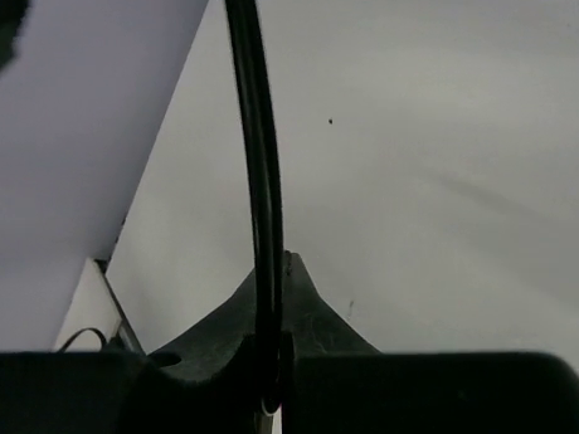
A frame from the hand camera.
Prompt: distance from camera to point (127, 108)?
Response: 69.3 cm.

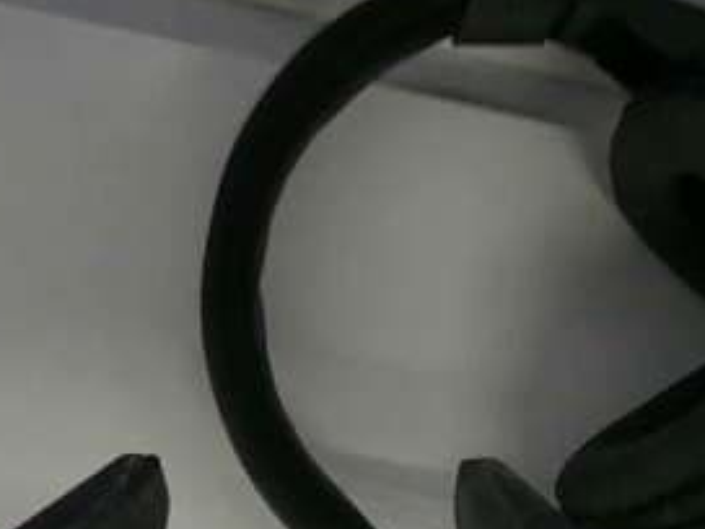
Prompt: distance from camera to point (219, 431)?
Response: 25.6 cm.

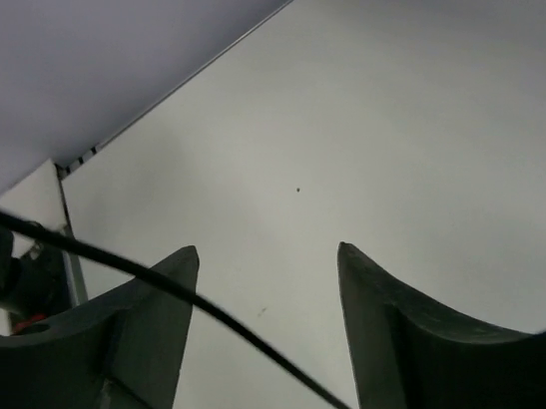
Prompt: distance from camera to point (46, 117)?
Response: 68.1 cm.

